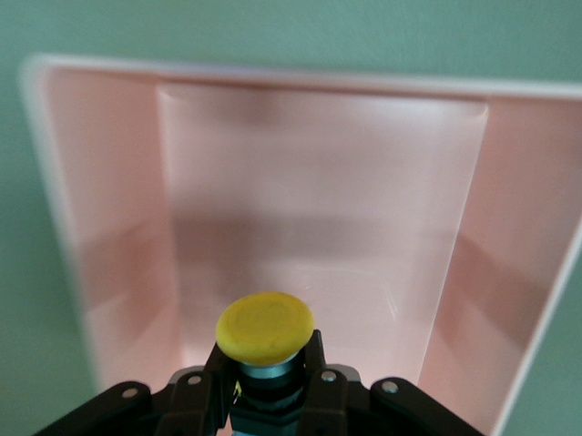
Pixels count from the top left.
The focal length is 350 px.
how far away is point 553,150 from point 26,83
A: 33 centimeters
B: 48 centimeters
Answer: A
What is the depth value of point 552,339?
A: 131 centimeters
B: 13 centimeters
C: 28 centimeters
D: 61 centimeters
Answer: C
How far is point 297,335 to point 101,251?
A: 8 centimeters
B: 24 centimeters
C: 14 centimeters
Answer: C
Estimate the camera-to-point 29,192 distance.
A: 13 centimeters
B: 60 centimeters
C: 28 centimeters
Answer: C
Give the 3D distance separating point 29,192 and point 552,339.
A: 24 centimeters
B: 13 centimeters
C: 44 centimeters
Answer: C
